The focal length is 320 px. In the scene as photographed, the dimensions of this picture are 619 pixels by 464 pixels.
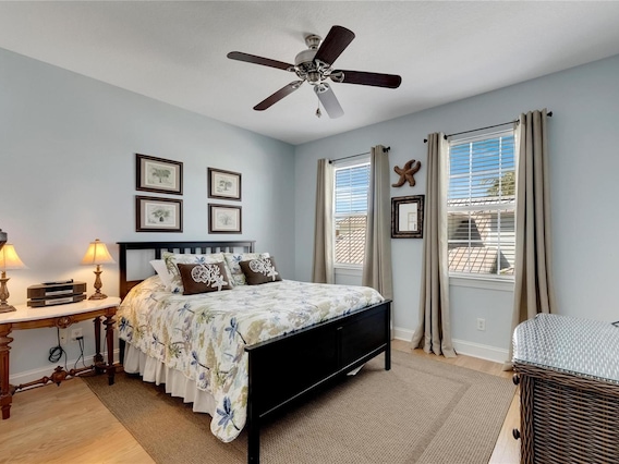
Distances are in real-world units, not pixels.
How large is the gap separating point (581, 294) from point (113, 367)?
4078 millimetres

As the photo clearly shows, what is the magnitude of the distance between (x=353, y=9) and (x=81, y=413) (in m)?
3.36

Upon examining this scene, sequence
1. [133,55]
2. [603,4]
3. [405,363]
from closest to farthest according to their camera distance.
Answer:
[603,4]
[133,55]
[405,363]

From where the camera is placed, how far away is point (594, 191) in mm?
2696

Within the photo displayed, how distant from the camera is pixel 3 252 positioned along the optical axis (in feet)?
7.99

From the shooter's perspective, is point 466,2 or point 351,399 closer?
point 466,2

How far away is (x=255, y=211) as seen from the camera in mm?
4597

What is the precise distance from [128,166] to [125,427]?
2384 millimetres

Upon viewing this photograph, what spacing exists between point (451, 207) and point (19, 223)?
4050 mm

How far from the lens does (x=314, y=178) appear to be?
4.88m

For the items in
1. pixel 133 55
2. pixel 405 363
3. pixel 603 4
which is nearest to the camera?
pixel 603 4

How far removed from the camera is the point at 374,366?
3.11 meters

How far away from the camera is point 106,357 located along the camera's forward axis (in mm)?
3207

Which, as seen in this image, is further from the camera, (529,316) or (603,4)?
(529,316)

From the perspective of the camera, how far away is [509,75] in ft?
9.54

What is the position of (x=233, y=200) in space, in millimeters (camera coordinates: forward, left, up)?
(4323, 1002, 413)

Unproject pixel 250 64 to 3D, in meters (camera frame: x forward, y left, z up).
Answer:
(2.76, 0.50, 1.42)

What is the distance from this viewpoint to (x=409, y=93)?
329cm

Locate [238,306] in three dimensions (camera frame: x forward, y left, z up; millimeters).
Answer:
(2351, 514, -540)

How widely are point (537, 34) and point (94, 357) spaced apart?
4536 mm

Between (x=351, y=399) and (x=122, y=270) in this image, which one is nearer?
(x=351, y=399)

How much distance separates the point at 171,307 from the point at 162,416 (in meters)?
0.75

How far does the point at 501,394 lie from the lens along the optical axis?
2.52 meters
